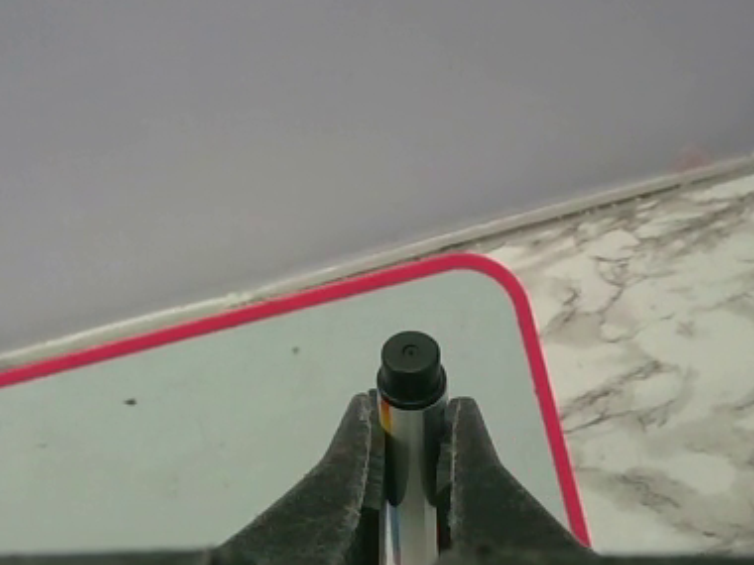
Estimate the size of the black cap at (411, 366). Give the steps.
Actual size ≈ 1.1 cm
Endpoints: (411, 332), (411, 407)
Size in the image = 407 - 332 = 75 px
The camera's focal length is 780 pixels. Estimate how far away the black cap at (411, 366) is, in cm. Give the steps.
Distance = focal length * actual size / size in the image = 780 * 1.1 / 75 = 11.4 cm
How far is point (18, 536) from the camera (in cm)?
31.2
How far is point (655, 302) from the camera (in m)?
0.591
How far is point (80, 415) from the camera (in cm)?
30.5
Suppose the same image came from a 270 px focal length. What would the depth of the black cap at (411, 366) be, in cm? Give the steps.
Distance = focal length * actual size / size in the image = 270 * 1.1 / 75 = 4.0 cm
